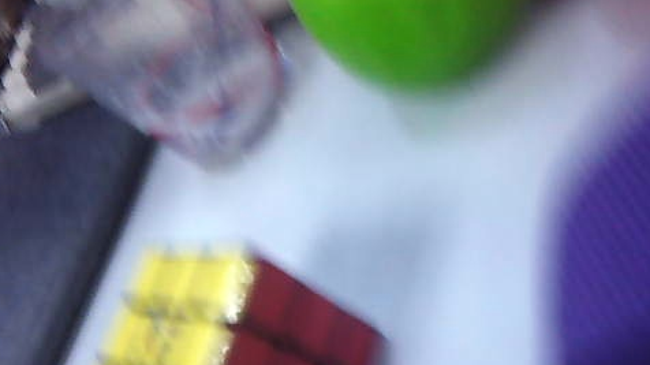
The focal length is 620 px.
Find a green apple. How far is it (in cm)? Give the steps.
Location: (411, 15)
Edges: (298, 15), (518, 15)
Span in the image = 518 - 298 = 220 px
True span ≈ 7.1 cm
Depth = focal length × true span / span in the image = 620 × 7.1 / 220 = 20.0 cm
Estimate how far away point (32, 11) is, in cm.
54.1
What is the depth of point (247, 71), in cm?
27.5
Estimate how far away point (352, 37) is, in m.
0.194
